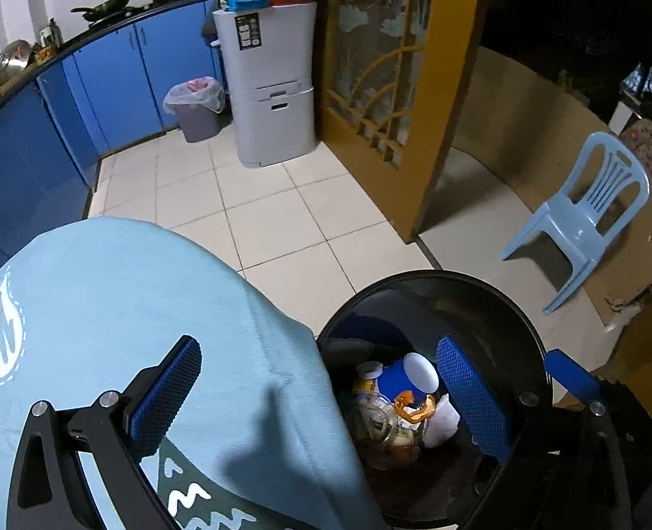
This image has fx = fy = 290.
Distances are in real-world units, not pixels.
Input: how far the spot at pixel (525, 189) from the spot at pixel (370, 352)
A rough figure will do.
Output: 124 cm.
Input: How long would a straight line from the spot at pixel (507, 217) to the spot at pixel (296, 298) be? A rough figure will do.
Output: 93 cm.
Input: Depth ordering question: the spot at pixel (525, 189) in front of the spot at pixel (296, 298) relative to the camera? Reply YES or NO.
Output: NO.
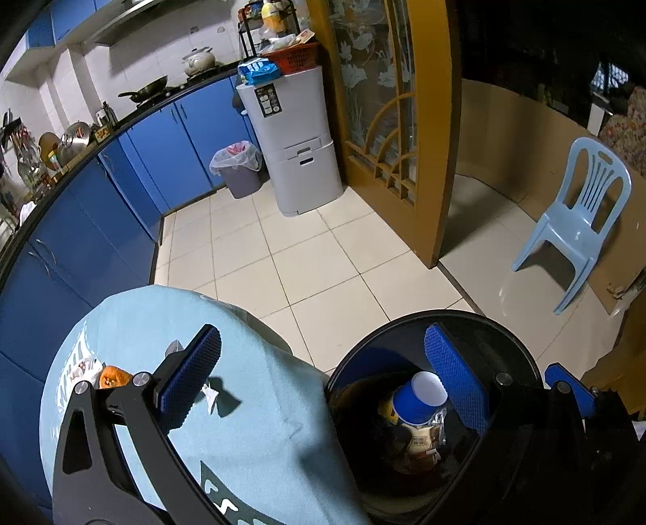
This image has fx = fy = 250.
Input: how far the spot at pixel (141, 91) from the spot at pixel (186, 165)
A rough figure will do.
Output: 69 cm.
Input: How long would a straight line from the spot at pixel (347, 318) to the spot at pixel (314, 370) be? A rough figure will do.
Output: 66 cm.
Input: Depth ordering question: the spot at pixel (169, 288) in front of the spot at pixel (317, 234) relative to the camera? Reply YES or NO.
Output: YES.
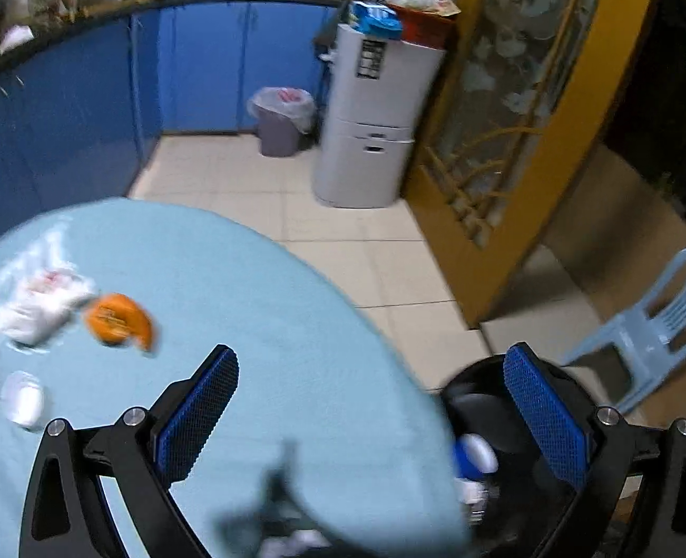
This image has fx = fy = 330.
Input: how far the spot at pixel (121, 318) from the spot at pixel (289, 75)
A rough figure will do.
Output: 158 cm.
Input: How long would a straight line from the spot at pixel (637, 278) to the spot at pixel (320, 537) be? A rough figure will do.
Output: 149 cm.
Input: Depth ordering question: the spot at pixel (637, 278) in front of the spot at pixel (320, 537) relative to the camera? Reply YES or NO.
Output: NO.
